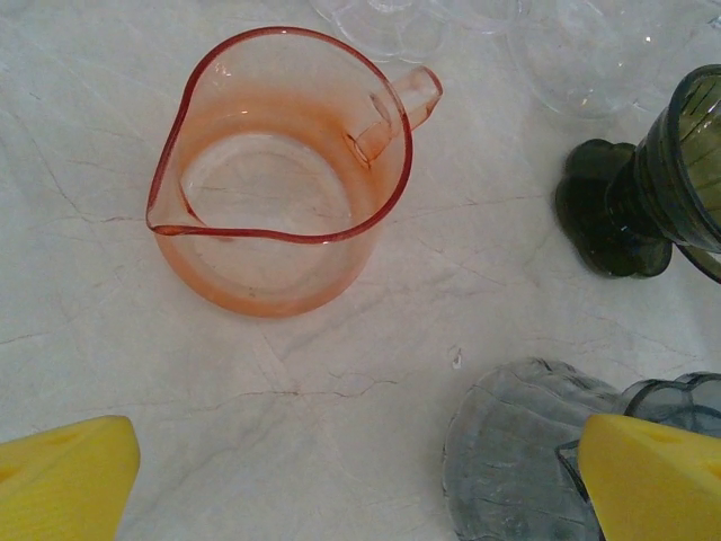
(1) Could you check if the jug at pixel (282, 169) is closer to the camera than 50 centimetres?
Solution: yes
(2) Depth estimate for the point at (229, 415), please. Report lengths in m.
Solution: Approximately 0.196 metres.
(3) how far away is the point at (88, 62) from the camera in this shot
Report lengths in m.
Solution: About 0.205 metres.
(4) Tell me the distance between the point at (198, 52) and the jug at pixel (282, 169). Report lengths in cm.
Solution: Just about 7.3 centimetres.
